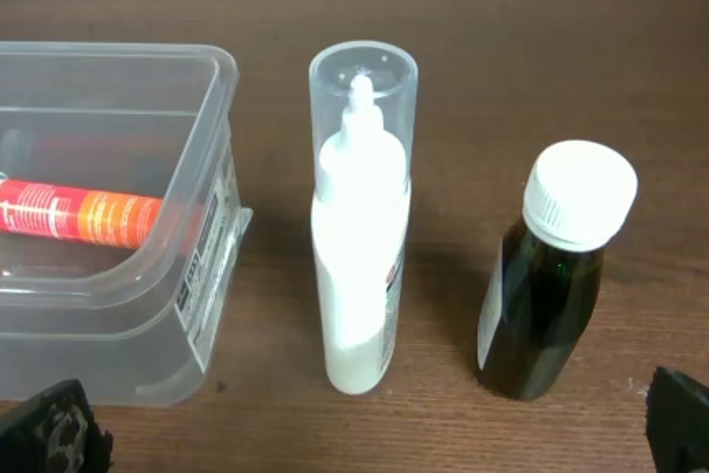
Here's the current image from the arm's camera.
1. When adding a border on one side to centre the dark green bottle at (x=580, y=189), which side gets the border, left or right?
A. left
B. right
B.
2. To push the dark green bottle at (x=580, y=189) toward the white spray bottle at (x=361, y=200), which side of the dark green bottle at (x=580, y=189) does my hand go on, right or left, from the camera's view?
A. left
B. right
B.
3. Does a leftward nudge carry the container at (x=38, y=311) toward the centre or away from the centre of the image?
A. away from the centre
B. toward the centre
A.
